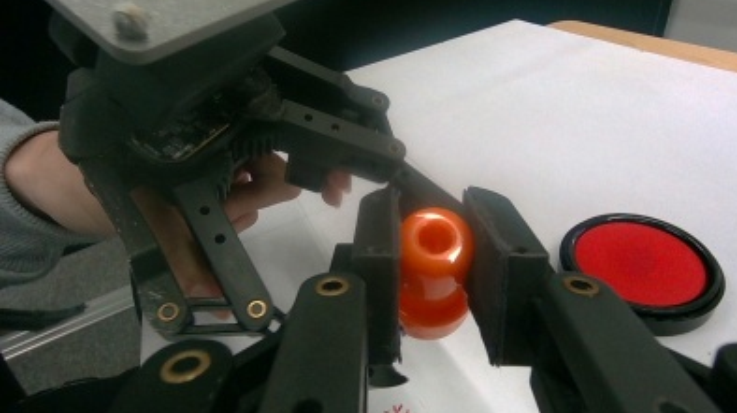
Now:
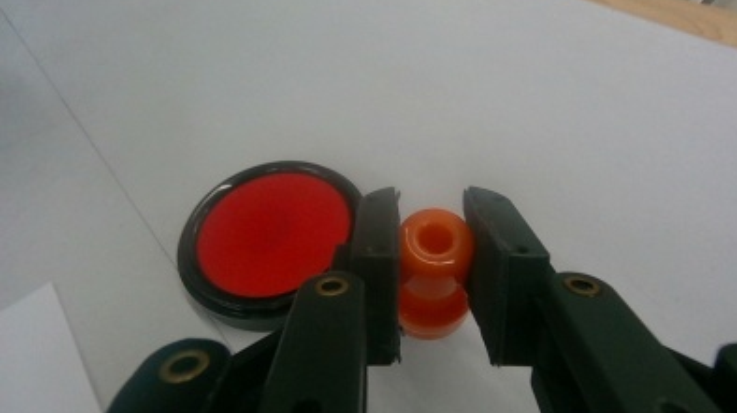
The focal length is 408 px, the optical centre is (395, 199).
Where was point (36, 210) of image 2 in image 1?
hidden
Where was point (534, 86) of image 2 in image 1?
out of view
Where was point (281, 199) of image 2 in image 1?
[632, 240]
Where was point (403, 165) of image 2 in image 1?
[717, 229]
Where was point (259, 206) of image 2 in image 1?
[616, 243]
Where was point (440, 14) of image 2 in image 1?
[703, 110]
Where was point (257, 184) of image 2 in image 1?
[607, 228]
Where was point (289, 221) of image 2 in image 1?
[647, 257]
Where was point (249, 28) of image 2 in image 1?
[532, 115]
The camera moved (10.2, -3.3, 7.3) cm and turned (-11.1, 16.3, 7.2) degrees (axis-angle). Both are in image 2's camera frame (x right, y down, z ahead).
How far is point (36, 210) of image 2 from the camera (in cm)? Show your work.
In image 1: hidden, so can't triangulate
Depth by eye ≈ 17.5 cm
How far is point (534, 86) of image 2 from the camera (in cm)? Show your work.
In image 1: out of view, so can't triangulate
Depth by eye ≈ 22.0 cm
